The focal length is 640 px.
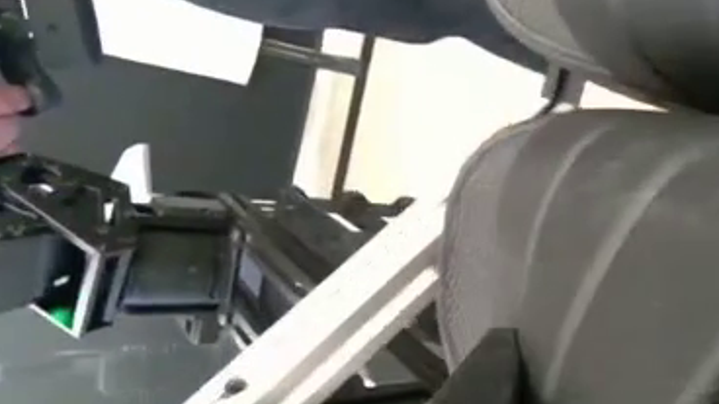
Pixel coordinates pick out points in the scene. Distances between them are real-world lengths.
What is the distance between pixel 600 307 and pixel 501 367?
17 mm

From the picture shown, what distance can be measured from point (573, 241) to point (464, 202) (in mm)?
64

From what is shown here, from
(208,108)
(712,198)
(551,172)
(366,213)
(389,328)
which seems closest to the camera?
(712,198)

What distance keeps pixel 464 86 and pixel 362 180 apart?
56.3cm

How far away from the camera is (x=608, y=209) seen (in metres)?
0.094

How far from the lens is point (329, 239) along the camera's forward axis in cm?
36.8

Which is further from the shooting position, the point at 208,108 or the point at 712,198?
the point at 208,108

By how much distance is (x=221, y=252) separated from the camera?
40.1cm

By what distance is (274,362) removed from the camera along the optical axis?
0.181 m

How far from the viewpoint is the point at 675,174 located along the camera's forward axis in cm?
8.6

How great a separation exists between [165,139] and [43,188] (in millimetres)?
1877

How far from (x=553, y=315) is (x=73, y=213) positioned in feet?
1.049

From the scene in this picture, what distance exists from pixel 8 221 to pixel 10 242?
0.036ft

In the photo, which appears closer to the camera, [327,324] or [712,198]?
[712,198]

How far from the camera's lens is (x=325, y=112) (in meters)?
2.187

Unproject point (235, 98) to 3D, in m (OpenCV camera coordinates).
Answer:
(-0.388, -0.332, 2.174)

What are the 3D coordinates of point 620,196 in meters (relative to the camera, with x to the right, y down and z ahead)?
(0.040, -0.001, 0.093)

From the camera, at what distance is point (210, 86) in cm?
214.4

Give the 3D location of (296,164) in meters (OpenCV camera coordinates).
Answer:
(-0.210, -0.126, 2.296)

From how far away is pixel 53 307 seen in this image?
0.369 meters

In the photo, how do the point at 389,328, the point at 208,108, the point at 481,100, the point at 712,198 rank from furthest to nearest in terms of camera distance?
the point at 208,108 → the point at 481,100 → the point at 389,328 → the point at 712,198

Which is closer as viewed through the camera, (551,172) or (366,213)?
(551,172)

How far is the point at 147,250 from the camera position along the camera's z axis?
0.382m
